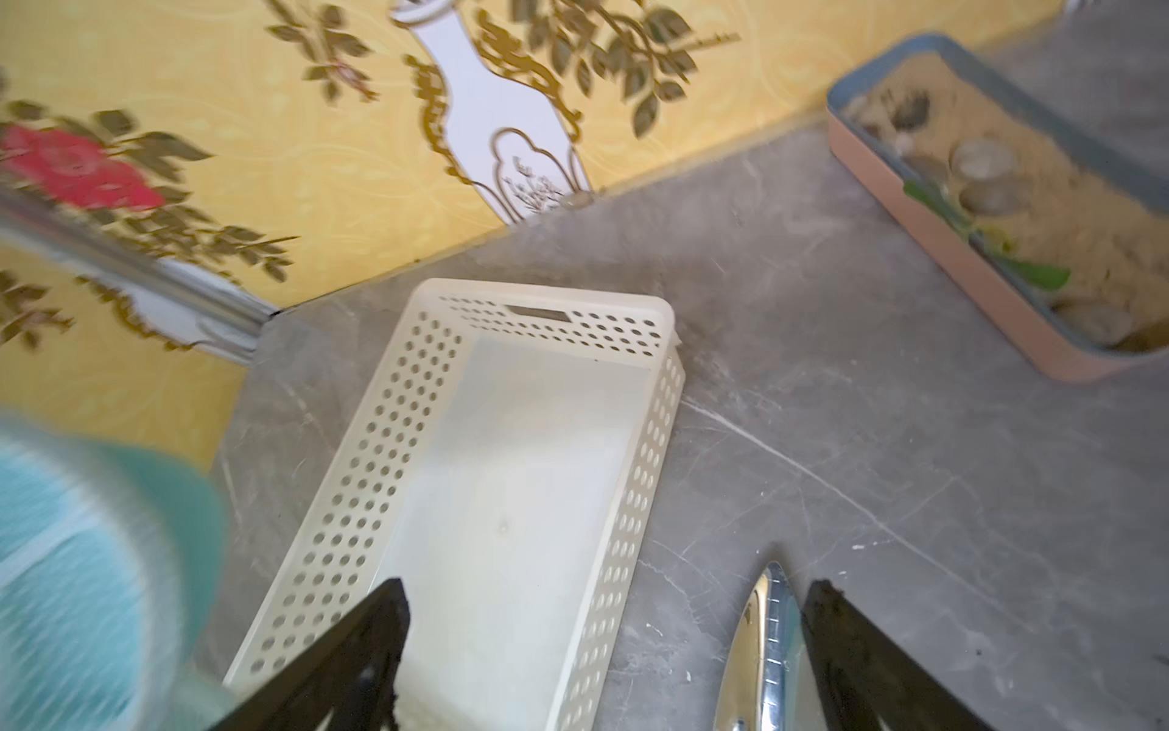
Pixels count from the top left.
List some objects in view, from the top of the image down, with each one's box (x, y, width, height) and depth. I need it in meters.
1. green leaf: [528, 15, 22, 37]; 0.346 m
2. green leaf: [552, 32, 21, 44]; 0.359 m
3. green leaf: [623, 61, 27, 38]; 0.379 m
4. green leaf: [655, 80, 31, 22]; 0.389 m
5. green leaf: [633, 94, 26, 44]; 0.410 m
6. green leaf: [94, 110, 43, 28]; 0.399 m
7. stone: [950, 139, 69, 42]; 0.268 m
8. stone: [959, 177, 71, 39]; 0.252 m
9. green leaf: [989, 255, 82, 36]; 0.221 m
10. white plastic basket: [225, 279, 459, 452]; 0.372 m

